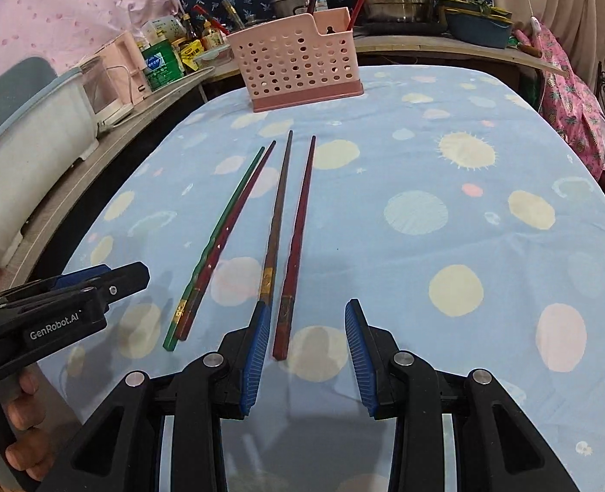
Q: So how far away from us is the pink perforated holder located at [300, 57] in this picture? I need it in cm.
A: about 31.9 cm
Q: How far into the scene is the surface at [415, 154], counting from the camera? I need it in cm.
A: about 22.9 cm
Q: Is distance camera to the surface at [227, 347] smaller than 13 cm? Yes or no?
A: yes
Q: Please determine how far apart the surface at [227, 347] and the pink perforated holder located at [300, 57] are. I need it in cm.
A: about 38.9 cm
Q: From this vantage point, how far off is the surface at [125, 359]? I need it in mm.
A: about 164 mm
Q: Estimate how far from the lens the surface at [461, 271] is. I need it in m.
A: about 0.146 m
